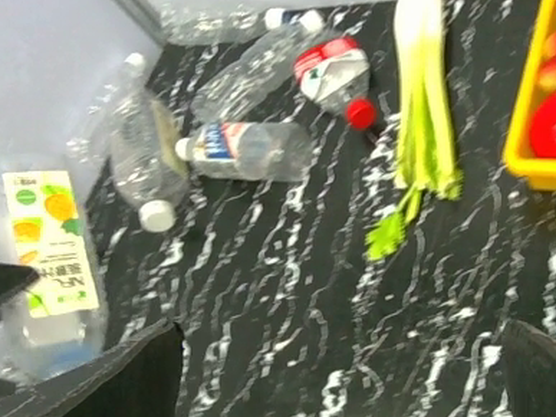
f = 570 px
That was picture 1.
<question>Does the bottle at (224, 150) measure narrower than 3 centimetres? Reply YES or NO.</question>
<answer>NO</answer>
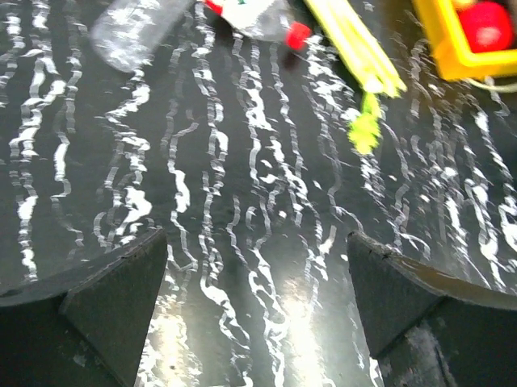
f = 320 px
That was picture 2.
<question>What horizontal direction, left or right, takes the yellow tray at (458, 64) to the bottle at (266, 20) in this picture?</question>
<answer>left</answer>
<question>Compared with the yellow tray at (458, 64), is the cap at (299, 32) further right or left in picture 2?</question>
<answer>left</answer>
